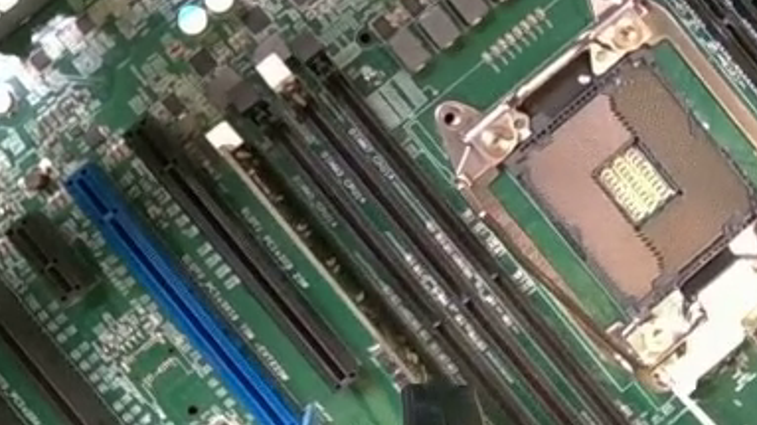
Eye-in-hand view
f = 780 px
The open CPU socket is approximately 9 cm in width.
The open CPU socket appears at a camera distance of 22 cm.
